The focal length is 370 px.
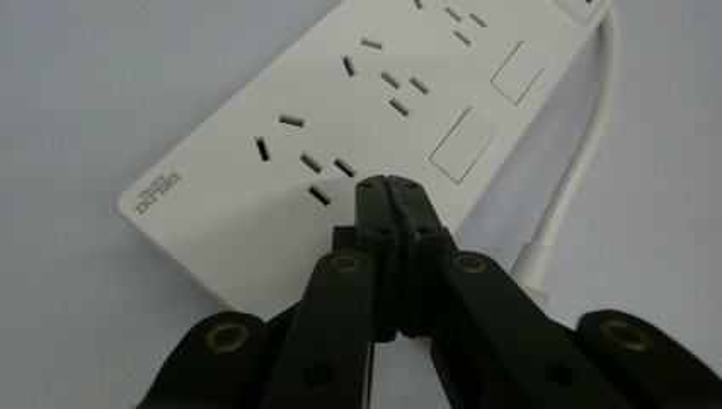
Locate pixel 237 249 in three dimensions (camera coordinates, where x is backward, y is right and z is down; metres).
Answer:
(-0.110, -0.037, 0.013)

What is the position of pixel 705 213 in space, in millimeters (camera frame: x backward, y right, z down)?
(-190, 178, 5)

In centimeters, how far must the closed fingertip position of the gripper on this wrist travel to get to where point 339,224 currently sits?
1.9

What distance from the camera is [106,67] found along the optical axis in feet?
0.456

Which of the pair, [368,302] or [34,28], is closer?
[368,302]

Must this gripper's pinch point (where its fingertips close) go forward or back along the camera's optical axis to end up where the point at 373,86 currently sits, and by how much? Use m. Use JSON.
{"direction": "forward", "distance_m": 0.023}

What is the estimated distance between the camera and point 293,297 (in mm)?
110

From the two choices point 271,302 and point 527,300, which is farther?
point 271,302

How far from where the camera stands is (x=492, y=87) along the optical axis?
146 mm

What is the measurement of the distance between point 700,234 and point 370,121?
0.183 meters

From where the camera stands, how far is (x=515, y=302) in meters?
0.064

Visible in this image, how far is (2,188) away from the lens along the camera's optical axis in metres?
0.122

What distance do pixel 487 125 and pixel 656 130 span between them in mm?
122

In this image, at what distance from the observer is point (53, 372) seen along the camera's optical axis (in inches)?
4.46

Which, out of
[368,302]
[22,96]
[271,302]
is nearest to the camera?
[368,302]

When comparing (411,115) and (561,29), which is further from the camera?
(561,29)

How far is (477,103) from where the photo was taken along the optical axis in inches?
5.62

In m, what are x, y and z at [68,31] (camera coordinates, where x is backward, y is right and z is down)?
(-0.139, -0.111, -0.066)

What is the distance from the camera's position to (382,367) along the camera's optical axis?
0.135 m

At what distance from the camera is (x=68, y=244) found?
12.2cm

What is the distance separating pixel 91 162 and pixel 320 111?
0.084 meters

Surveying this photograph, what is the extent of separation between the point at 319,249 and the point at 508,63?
0.108 metres

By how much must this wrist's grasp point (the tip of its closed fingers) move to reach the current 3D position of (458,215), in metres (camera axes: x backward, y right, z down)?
(-0.018, 0.024, 0.002)

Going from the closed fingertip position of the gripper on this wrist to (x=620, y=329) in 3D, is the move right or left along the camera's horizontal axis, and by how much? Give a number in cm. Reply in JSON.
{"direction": "right", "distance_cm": 3.2}

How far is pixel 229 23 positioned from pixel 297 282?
0.377ft

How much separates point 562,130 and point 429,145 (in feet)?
0.298

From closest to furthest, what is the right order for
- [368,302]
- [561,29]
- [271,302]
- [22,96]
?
[368,302]
[271,302]
[22,96]
[561,29]
